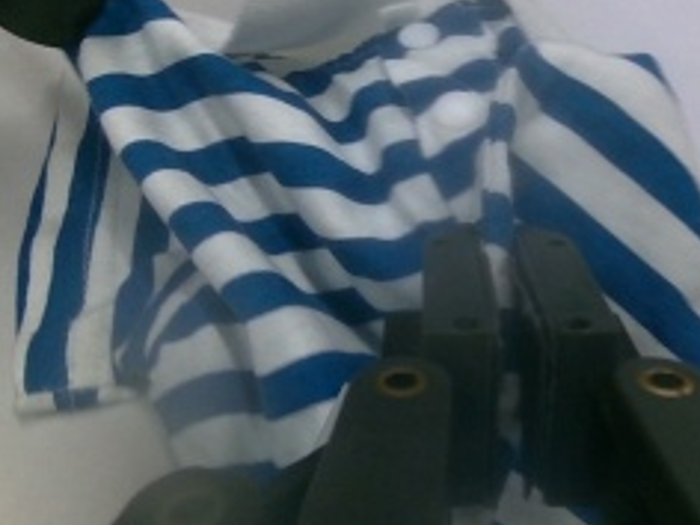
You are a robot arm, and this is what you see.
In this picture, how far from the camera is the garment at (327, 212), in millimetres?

120

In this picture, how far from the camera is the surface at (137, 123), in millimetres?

146

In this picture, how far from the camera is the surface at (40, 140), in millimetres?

208

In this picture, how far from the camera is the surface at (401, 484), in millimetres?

57

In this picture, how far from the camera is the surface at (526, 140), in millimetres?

103

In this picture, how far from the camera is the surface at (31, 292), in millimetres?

176

